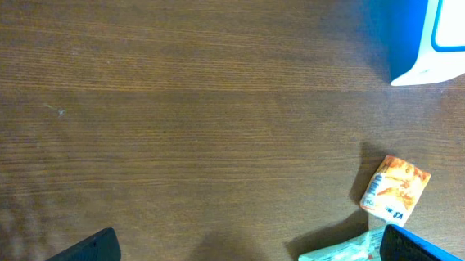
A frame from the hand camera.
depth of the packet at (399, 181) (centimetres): 31.7
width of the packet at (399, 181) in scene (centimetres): 6.0
